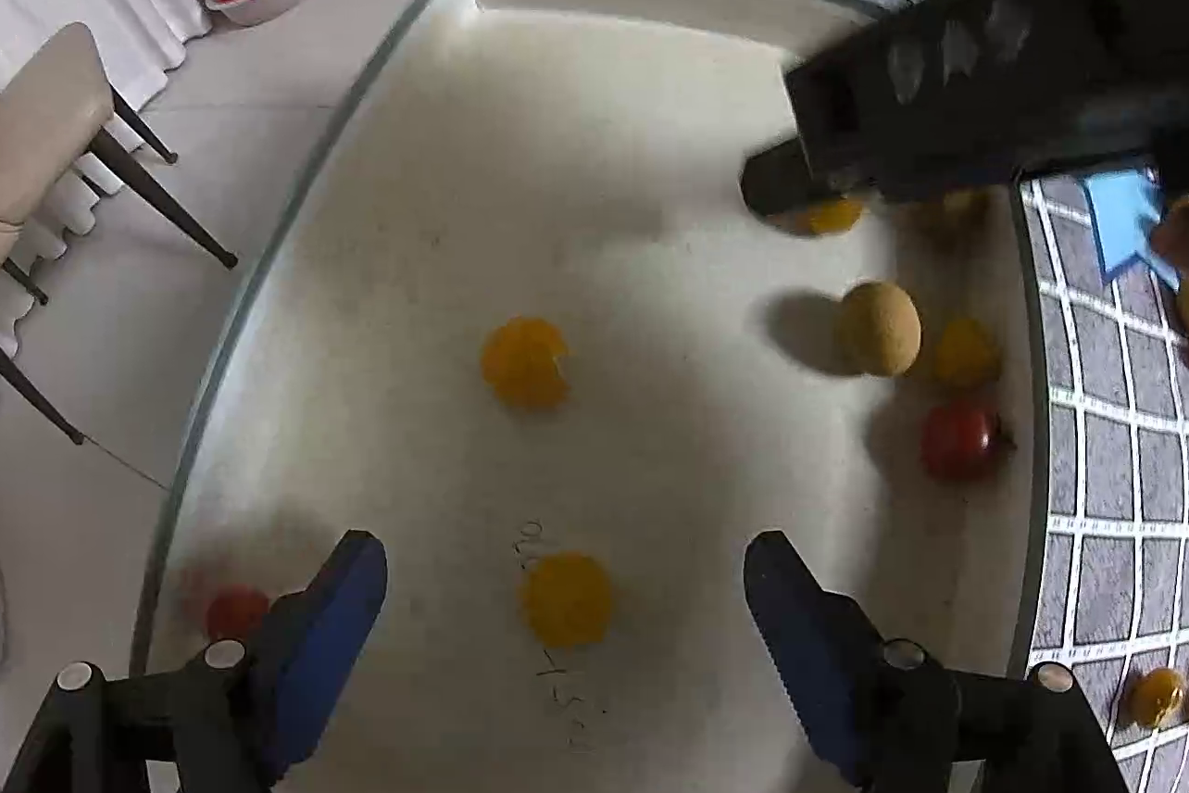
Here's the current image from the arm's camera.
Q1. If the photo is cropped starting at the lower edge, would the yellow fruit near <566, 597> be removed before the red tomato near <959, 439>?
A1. yes

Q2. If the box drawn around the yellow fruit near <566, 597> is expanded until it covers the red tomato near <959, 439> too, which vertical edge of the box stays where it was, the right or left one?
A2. left

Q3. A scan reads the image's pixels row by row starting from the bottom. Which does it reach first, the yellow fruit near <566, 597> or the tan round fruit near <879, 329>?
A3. the yellow fruit

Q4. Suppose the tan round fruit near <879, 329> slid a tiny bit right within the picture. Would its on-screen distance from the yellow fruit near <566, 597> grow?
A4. yes

